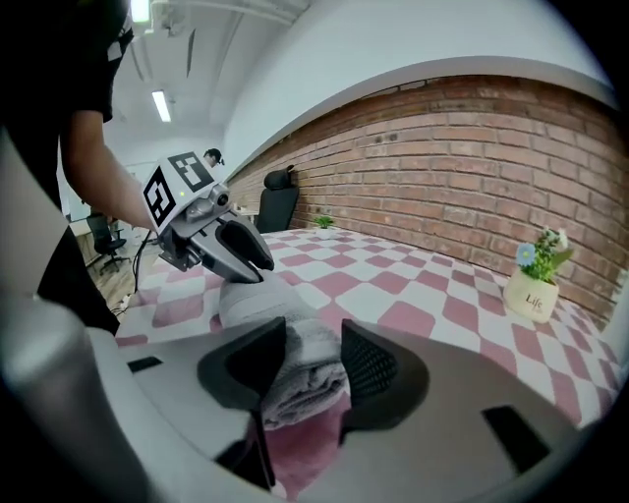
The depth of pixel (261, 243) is 8.8 in.
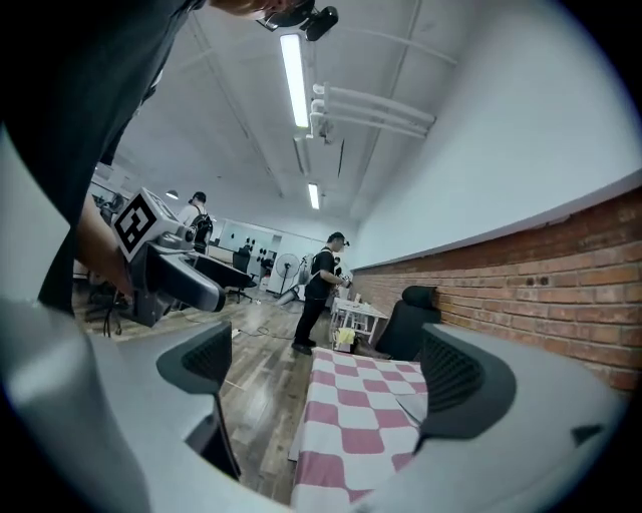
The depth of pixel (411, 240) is 52.6 in.
